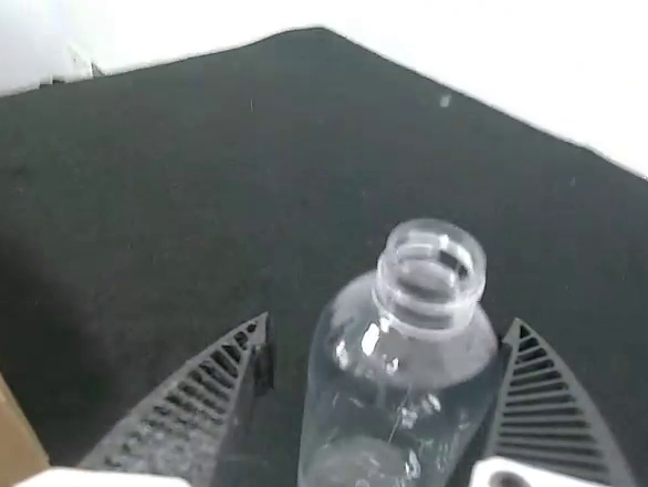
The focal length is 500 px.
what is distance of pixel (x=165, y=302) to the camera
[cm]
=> 22.3 cm
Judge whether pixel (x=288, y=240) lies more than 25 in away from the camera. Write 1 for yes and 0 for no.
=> 0
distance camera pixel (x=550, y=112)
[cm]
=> 40.0 cm
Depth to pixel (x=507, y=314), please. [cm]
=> 23.7 cm
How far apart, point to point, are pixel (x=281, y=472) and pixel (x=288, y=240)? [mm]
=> 115 mm
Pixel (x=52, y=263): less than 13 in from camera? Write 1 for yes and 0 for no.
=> 1
